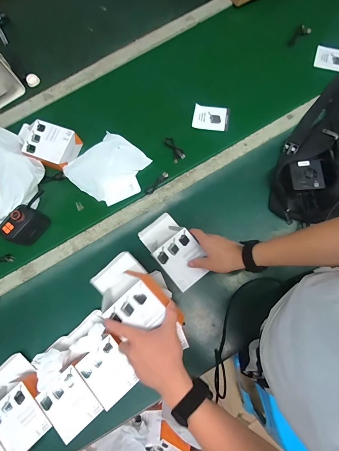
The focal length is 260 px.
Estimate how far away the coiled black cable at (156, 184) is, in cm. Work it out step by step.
Edge pixels: (145, 194), (167, 173)
True span ≈ 8.2 cm
Span in pixels = √((167 − 145)² + (194 − 173)²) = 30 px
Distance = focal length × true span / span in pixels = 260 × 8.2 / 30 = 71.1 cm
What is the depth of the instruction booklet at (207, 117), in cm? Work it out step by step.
Edge pixels: (193, 115), (228, 121)
True span ≈ 10.1 cm
Span in pixels = √((228 − 193)² + (121 − 115)²) = 36 px
Distance = focal length × true span / span in pixels = 260 × 10.1 / 36 = 72.9 cm
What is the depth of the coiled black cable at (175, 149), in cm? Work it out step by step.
Edge pixels: (168, 137), (180, 159)
True span ≈ 6.9 cm
Span in pixels = √((180 − 168)² + (159 − 137)²) = 25 px
Distance = focal length × true span / span in pixels = 260 × 6.9 / 25 = 71.8 cm
